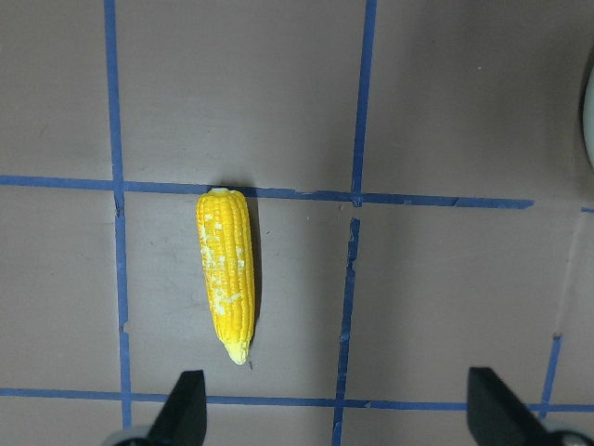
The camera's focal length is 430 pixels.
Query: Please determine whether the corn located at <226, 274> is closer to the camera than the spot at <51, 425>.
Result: Yes
